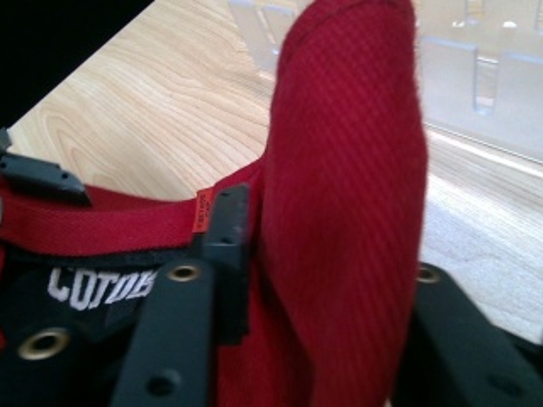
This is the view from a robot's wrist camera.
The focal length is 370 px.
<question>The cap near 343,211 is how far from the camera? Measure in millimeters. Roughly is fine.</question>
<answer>65 millimeters</answer>
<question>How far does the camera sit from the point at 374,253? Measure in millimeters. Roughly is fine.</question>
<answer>61 millimeters</answer>
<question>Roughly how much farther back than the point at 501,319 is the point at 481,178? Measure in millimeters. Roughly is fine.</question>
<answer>36 millimeters</answer>
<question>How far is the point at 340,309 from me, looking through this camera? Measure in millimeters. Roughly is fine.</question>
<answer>66 millimeters</answer>
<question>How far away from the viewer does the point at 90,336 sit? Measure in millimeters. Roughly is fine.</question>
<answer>64 millimeters</answer>
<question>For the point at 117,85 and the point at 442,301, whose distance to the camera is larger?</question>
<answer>the point at 117,85</answer>
